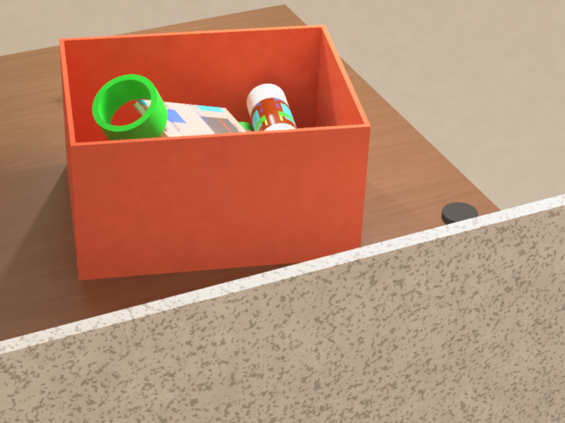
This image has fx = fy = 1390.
Q1. Which is nearest the camera out of the spot at pixel [239, 408] and the spot at pixel [212, 130]?
A: the spot at pixel [239, 408]
B: the spot at pixel [212, 130]
A1. A

Q2. What's the camera depth reading for the cap at pixel [458, 212]?
A: 1.28 m
B: 2.08 m
A2. B

Q3. How far is the spot at pixel [479, 211] from where the picture was taken?
A: 2.10 m
B: 3.59 m
C: 6.12 m
D: 10.45 m
A3. A

Q4. Which has the larger depth value, the spot at pixel [109, 218] or the spot at pixel [309, 13]?
A: the spot at pixel [309, 13]
B: the spot at pixel [109, 218]
A4. A

